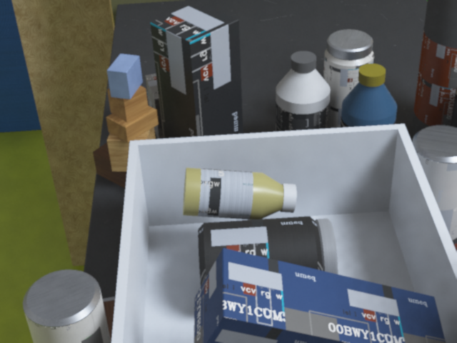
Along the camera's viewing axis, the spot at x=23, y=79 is 2505 mm out.
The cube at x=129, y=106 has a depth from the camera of 889 mm.
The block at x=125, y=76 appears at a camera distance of 860 mm.
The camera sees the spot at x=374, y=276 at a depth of 826 mm.
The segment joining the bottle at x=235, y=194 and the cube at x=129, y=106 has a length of 191 mm.
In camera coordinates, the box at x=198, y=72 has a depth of 878 mm.
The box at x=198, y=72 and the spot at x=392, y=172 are 247 mm apart.
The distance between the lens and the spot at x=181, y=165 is 854 mm.
